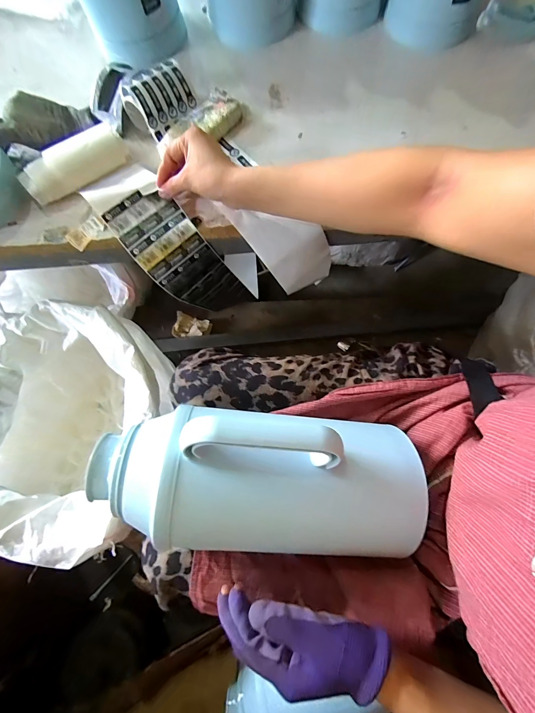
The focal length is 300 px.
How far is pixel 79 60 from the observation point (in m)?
0.59

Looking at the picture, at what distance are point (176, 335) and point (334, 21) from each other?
2.460 ft

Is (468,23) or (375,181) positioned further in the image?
(468,23)

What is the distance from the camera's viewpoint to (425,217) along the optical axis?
30.2 cm

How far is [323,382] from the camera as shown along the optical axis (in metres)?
0.41

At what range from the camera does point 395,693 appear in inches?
9.61

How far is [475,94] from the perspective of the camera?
51.1cm

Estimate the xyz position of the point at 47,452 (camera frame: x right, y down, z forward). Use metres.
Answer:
(-0.411, 0.182, 0.559)

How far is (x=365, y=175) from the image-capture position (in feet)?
1.03

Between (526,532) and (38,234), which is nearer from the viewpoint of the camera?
(526,532)

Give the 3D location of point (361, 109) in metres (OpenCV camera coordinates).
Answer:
(0.158, -0.410, 0.510)

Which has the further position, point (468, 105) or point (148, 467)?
point (468, 105)

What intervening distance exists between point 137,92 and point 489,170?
1.573ft

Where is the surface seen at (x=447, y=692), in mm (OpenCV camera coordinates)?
(163, 304, 249)

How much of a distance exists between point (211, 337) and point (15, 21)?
0.71 meters

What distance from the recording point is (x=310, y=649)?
247 mm

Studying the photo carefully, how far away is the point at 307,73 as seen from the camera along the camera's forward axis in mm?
517

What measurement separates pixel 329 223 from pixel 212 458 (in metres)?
0.30

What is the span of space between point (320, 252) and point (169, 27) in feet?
1.51

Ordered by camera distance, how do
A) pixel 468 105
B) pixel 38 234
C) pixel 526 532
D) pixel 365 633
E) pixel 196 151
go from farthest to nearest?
pixel 468 105 → pixel 38 234 → pixel 196 151 → pixel 365 633 → pixel 526 532

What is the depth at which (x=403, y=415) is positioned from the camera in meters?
0.40

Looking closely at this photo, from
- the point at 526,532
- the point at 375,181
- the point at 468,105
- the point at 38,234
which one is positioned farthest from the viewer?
the point at 468,105

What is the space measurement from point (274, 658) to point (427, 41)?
2.918ft
